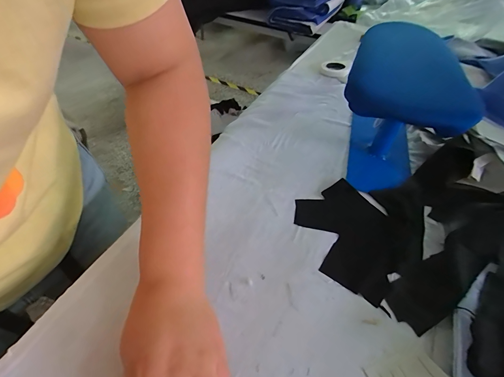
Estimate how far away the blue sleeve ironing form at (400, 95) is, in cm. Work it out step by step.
Opposite edges: (394, 21), (394, 187)
True size ~ 23.3 cm
Size in pixels = 187 - 21 = 166 px
Focal length ~ 300 px
Distance from the camera = focal length * true size / size in pixels = 300 * 23.3 / 166 = 42.1 cm
